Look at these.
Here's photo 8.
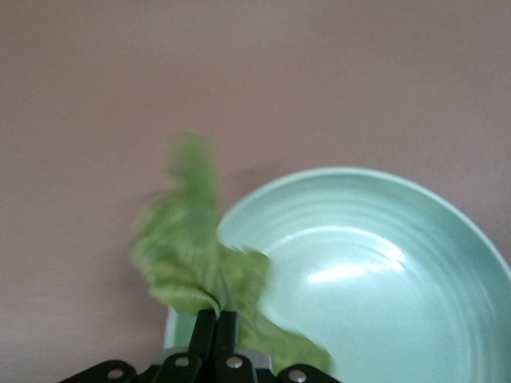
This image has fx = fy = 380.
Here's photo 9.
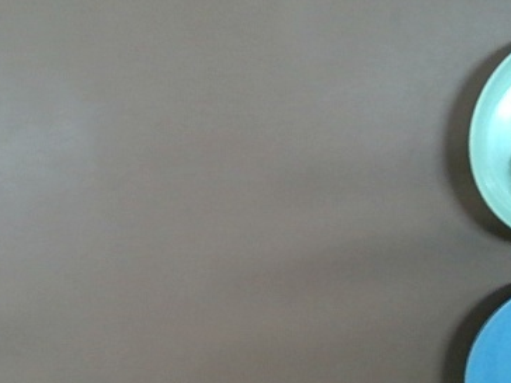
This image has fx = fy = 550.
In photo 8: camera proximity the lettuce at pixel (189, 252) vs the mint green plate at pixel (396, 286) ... the lettuce
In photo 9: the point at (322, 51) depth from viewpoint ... 52.3 cm
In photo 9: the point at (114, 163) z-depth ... 50.4 cm
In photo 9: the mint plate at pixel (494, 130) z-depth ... 53.6 cm
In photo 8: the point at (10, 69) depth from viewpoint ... 24.4 cm
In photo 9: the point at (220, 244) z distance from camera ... 52.0 cm
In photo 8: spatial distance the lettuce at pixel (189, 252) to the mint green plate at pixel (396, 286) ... 12.3 cm
